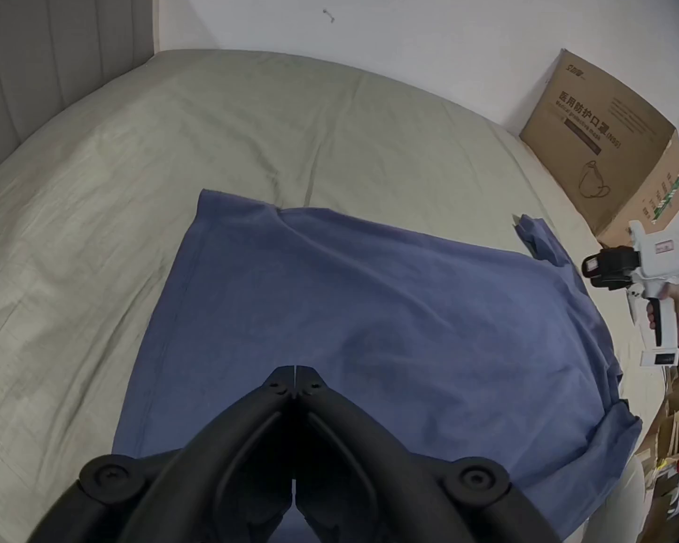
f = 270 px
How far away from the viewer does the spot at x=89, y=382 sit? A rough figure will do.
11 centimeters or so.
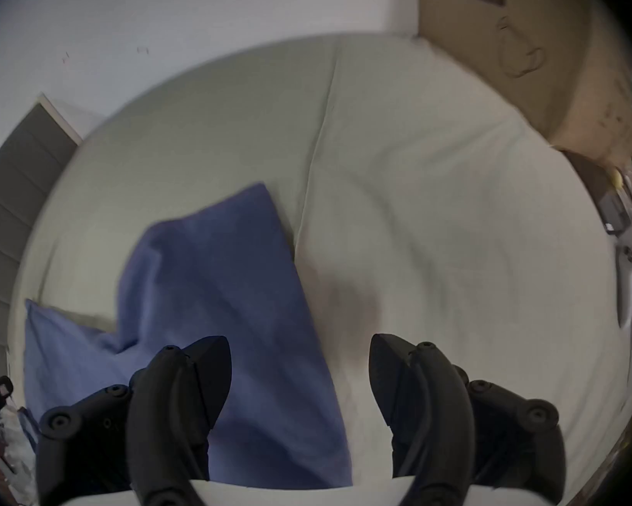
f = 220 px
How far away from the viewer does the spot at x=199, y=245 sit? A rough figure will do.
17 centimeters or so.
